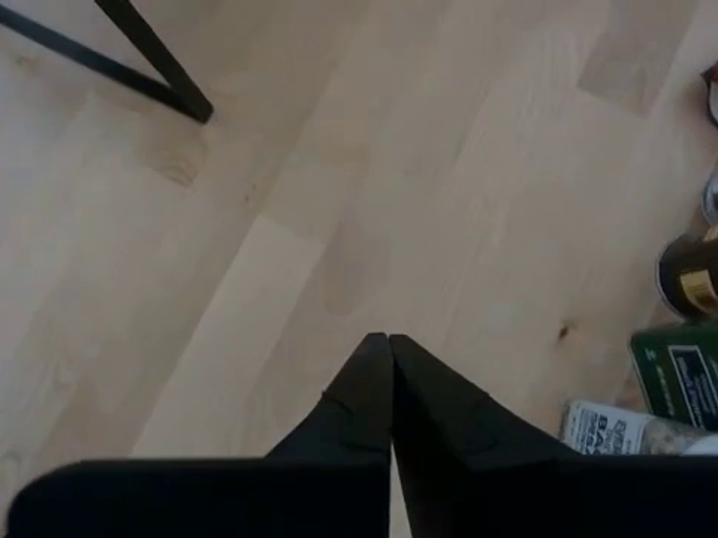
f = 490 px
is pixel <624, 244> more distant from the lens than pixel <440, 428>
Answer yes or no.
Yes.
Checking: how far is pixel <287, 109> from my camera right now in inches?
11.1 inches.
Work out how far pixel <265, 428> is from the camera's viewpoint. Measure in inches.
10.0 inches.
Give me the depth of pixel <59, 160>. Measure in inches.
11.1 inches.
